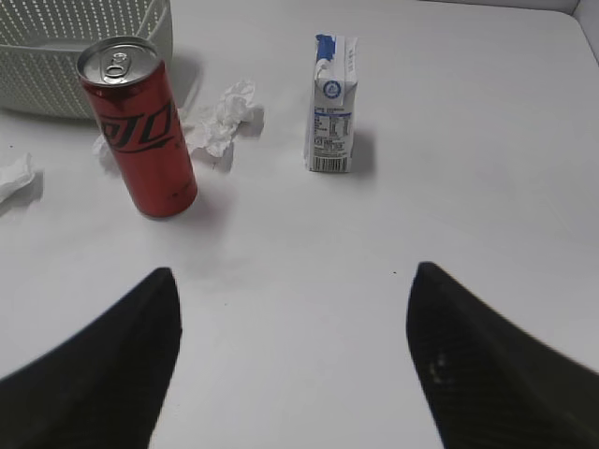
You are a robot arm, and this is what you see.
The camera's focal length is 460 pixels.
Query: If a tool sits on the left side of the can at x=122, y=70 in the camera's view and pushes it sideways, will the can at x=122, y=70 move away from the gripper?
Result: no
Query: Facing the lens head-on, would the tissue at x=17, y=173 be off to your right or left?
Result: right
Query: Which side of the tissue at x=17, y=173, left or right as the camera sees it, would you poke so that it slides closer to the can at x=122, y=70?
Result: left
